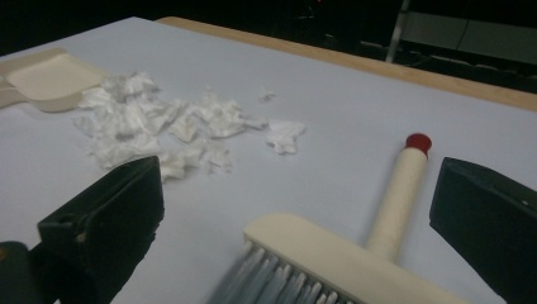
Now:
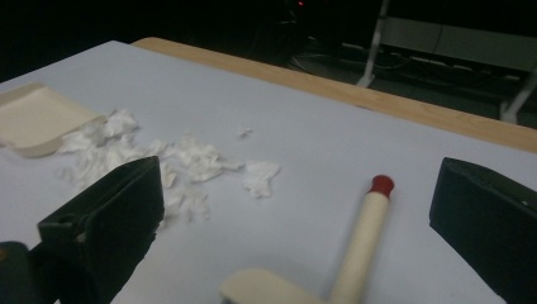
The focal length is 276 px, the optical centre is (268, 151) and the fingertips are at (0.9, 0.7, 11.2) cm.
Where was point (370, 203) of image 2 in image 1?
[406, 159]
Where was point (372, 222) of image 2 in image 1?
[410, 175]
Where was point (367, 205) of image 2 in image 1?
[403, 160]
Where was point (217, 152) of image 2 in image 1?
[240, 108]
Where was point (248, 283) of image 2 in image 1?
[275, 226]
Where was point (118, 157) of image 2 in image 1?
[138, 110]
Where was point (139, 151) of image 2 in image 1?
[160, 105]
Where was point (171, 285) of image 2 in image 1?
[191, 230]
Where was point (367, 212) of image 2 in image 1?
[404, 166]
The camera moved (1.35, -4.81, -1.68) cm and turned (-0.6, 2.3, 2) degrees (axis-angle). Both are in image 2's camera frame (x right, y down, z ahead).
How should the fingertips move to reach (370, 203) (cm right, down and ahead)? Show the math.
In image 1: (406, 159)
Lens distortion: small
With the camera's turn undone = (406, 159) rotated by (0.6, -2.3, -2) degrees = (393, 151)
Disparity in y = 151 - 203 = -52 px
Pixels from centre = 151 - 151 = 0 px
Depth = (focal length × move down - pixels from centre × move ahead) / disparity = (276 × (-4.81) - 0 × (-1.68)) / (-52) = (-1327.56 - 0) / (-52) = -1327.56 / (-52) = 25.5 cm
Right of the camera = (x - centre x) × depth / focal length = (370 - 268) × 25.5 / 276 = 9.4 cm
Down from the camera = (y - centre y) × depth / focal length = (203 - 151) × 25.5 / 276 = 4.8 cm
Offset = (right, down, depth) - fingertips = (9.4, 4.8, 25.5) - (0.9, 0.7, 11.2) = (8.5, 4.1, 14.3) cm
If I closed now, would that point be between the fingertips? no
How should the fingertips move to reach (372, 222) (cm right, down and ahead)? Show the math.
In image 1: (410, 175)
Lens distortion: small
With the camera's turn undone = (410, 175) rotated by (0.6, -2.3, -2) degrees = (397, 167)
Disparity in y = 167 - 222 = -55 px
Pixels from centre = 167 - 151 = 16 px
Depth = (focal length × move down - pixels from centre × move ahead) / disparity = (276 × (-4.81) - 16 × (-1.68)) / (-55) = (-1327.56 - (-26.88)) / (-55) = -1300.68 / (-55) = 23.6 cm
Right of the camera = (x - centre x) × depth / focal length = (372 - 268) × 23.6 / 276 = 8.9 cm
Down from the camera = (y - centre y) × depth / focal length = (222 - 151) × 23.6 / 276 = 6.1 cm
Offset = (right, down, depth) - fingertips = (8.9, 6.1, 23.6) - (0.9, 0.7, 11.2) = (8.0, 5.4, 12.4) cm
If I closed now, would that point be between the fingertips? no
